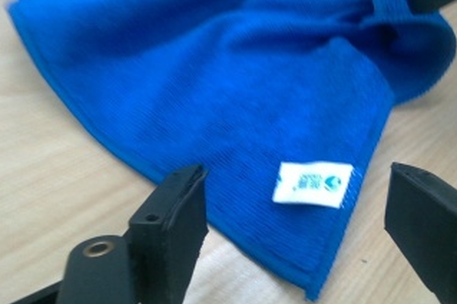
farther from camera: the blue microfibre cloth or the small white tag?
the blue microfibre cloth
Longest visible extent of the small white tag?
about 3 cm
